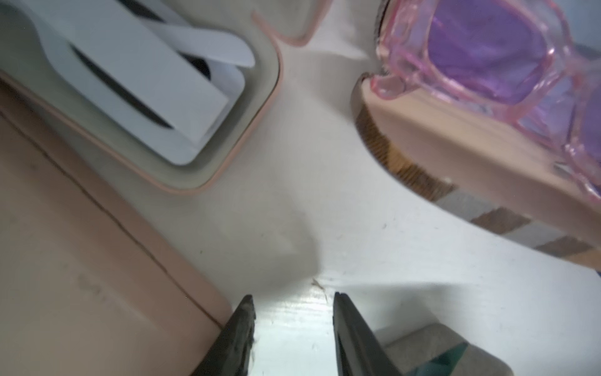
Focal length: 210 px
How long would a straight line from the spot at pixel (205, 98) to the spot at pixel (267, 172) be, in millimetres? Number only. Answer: 39
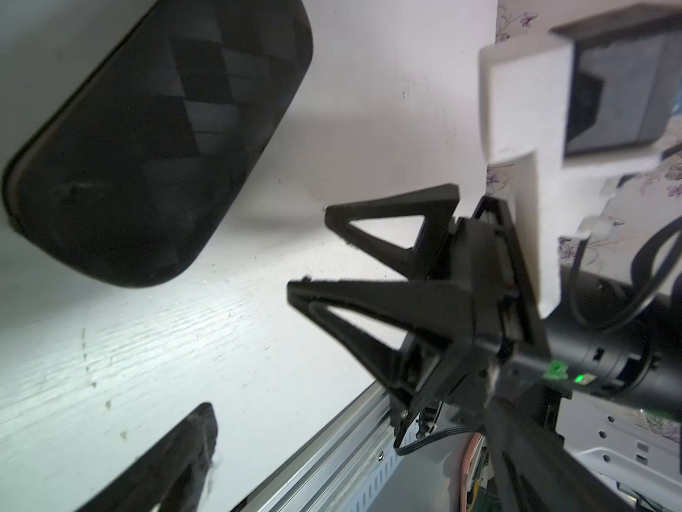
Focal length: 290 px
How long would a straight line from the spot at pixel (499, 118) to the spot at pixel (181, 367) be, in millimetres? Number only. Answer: 184
